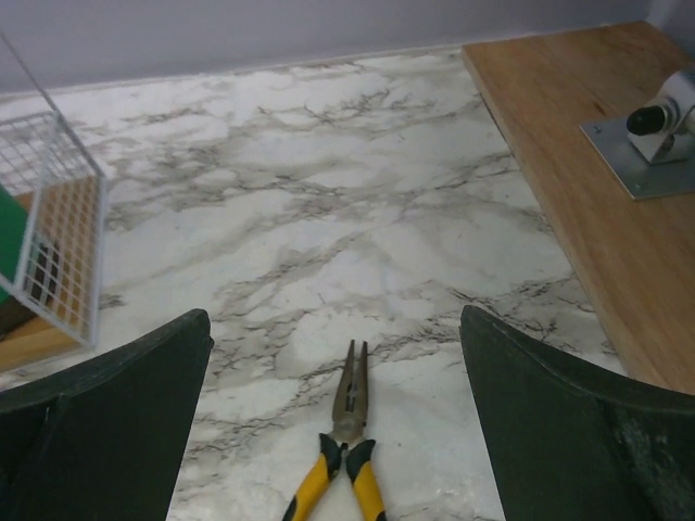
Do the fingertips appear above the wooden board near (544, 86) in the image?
Nope.
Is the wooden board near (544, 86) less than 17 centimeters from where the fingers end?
Nope.
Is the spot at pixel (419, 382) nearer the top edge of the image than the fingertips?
Nope.
